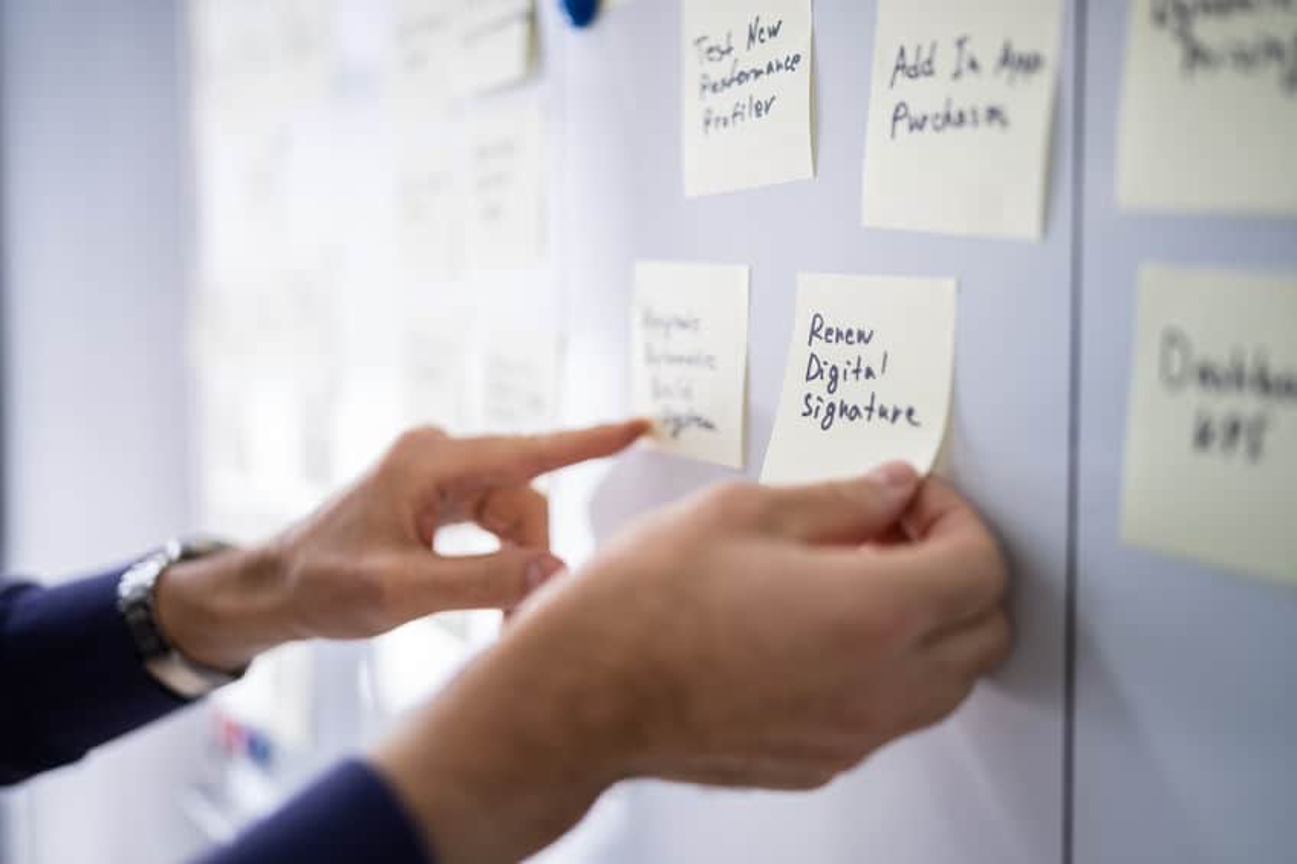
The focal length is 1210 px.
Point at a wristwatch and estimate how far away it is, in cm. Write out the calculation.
Location: (152, 629)
Edge pixels: (153, 552), (182, 698)
Apparent size = sqrt((182 - 153)^2 + (698 - 552)^2) = 149 px
Real size ≈ 6.7 cm
Distance from the camera = focal length * real size / apparent size = 1210 * 6.7 / 149 = 54.4 cm
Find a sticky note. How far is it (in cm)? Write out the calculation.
Location: (863, 376)
Edge pixels: (808, 482), (916, 279)
Apparent size = sqrt((916 - 808)^2 + (482 - 279)^2) = 230 px
Real size ≈ 7.5 cm
Distance from the camera = focal length * real size / apparent size = 1210 * 7.5 / 230 = 39.5 cm
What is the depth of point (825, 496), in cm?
35.0
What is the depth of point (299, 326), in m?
0.72
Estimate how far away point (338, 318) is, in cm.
68.2
